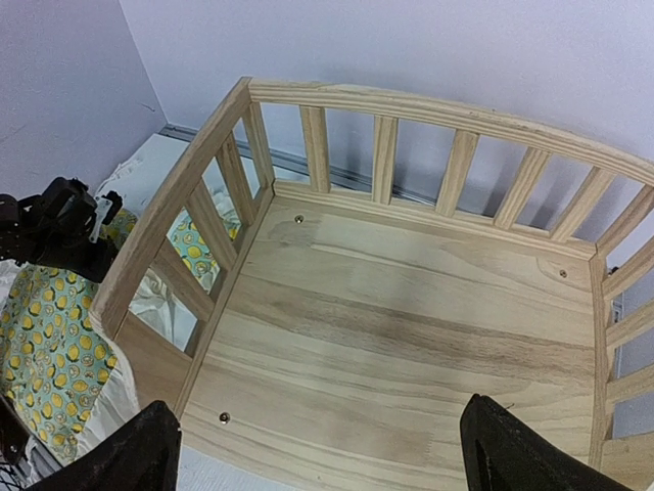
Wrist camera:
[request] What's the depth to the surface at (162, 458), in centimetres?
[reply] The depth is 8.3 centimetres.
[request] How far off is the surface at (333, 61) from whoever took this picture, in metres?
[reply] Estimated at 0.507 metres.
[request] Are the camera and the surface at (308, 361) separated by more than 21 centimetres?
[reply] Yes.
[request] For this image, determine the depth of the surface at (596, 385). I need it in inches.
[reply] About 12.9 inches.
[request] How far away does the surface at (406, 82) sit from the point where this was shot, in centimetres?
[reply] I'd say 48.2 centimetres.
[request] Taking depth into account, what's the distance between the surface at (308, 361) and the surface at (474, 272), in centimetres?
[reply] They're about 24.2 centimetres apart.
